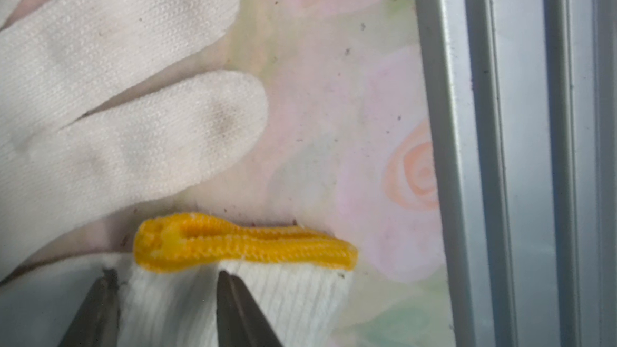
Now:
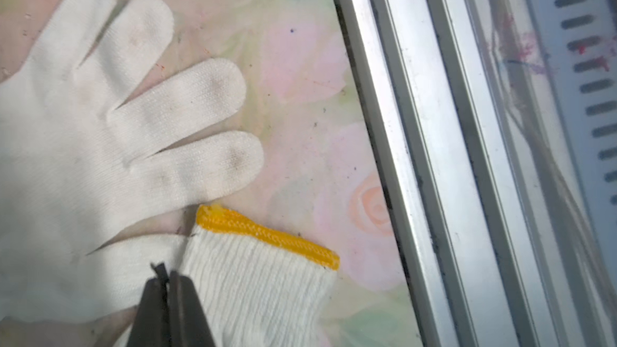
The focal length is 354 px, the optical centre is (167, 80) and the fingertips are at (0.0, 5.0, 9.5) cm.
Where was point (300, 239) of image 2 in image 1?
[307, 239]
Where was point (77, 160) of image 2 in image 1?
out of view
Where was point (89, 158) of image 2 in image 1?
out of view
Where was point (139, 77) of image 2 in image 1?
out of view
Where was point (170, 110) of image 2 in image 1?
[101, 38]
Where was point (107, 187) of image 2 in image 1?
out of view
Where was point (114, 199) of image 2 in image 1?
[3, 210]
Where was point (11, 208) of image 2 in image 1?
out of view
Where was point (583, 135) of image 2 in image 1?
out of view
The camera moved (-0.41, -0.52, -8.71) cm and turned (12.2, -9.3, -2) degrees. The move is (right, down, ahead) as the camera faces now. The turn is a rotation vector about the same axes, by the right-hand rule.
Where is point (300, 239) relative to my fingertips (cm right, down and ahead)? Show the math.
In image 1: (307, 239)
Lens distortion: small
With the camera's turn undone = (307, 239) rotated by (-12.2, 9.3, 2) degrees = (397, 369)
Shift in y = 369 − 239 = 130 px
Pixels from centre = 369 − 80 = 289 px
Depth = (focal length × move down − pixels from centre × move ahead) ÷ shift = (354 × (-0.52) − 289 × (-8.71)) ÷ 130 = (-184.08 − (-2517.19)) ÷ 130 = 2333.11 ÷ 130 = 17.9 cm
Right of the camera ≈ 6.8 cm
Down from the camera ≈ 7.5 cm
Offset = (right, down, depth) − fingertips = (6.8, 7.5, 17.9) − (0.0, 5.0, 9.5) = (6.8, 2.5, 8.4) cm
Between the fingers? no
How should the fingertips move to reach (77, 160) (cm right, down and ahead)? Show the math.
In image 1: out of view, so can't triangulate
Estimated depth ≈ 17.9 cm
Right of the camera ≈ -4.5 cm
Down from the camera ≈ 3.8 cm
Offset = (right, down, depth) − fingertips = (-4.5, 3.8, 17.9) − (0.0, 5.0, 9.5) = (-4.5, -1.2, 8.4) cm
Between the fingers? no
